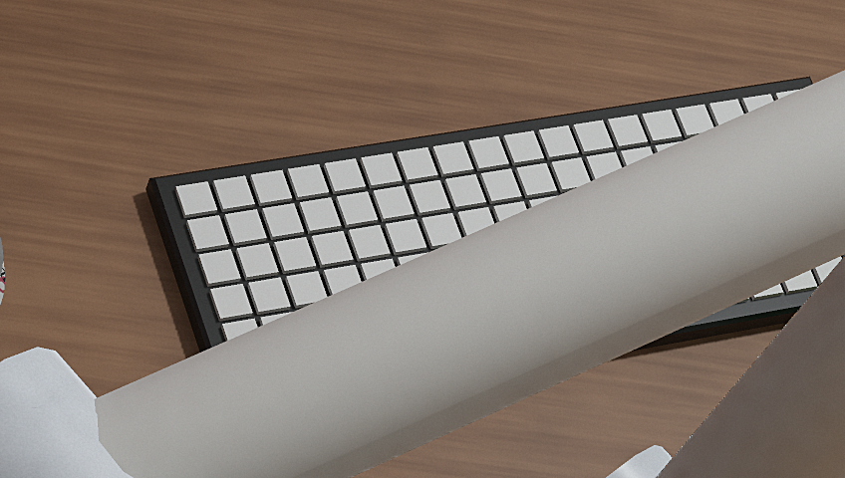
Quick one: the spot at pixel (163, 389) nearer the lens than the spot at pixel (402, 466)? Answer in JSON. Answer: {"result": true}
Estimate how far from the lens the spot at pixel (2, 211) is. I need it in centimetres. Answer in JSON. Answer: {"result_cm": 163}
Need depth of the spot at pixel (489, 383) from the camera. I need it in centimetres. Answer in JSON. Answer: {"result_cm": 114}
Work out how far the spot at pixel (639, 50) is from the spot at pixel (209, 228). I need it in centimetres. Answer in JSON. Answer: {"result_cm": 27}
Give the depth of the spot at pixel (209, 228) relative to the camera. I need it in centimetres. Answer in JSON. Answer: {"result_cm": 163}
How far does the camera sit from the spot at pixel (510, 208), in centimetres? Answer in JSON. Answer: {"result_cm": 168}
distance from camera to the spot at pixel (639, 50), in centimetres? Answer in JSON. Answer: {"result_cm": 177}
